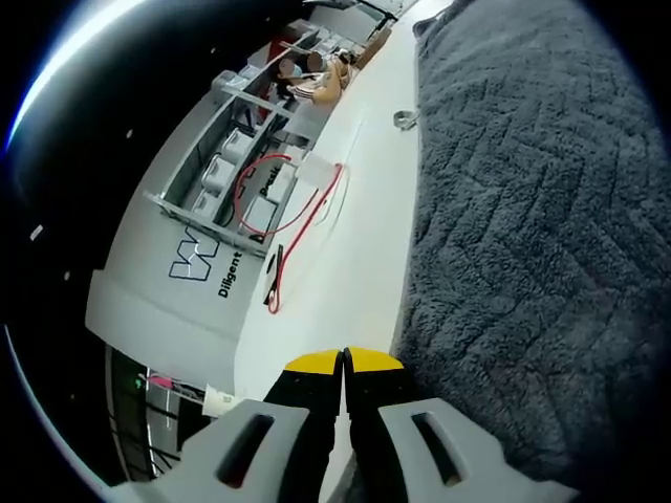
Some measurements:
Please determine how far apart the towel at 525,209 and pixel 176,368 are. Don't use digits.
two thousand six hundred fifty-two millimetres
depth from camera for the towel at 525,209
Don't use digits.
sixty millimetres
Tell me how far it is between pixel 173,242 and pixel 199,159. Don't use digits.
nine hundred sixty-seven millimetres
What is the depth value of pixel 199,159? Don't use digits.
one thousand nine hundred sixty millimetres
Is it pixel 299,376 or pixel 173,242 that's closer to the camera?
pixel 299,376
Pixel 384,374 or pixel 185,256, farther from camera?
pixel 185,256
What depth would a depth sensor at the camera report for pixel 301,285? Don't use digits.
two hundred eighty-one millimetres
Would pixel 176,368 be more than 900 millimetres from the camera in this shot?
yes
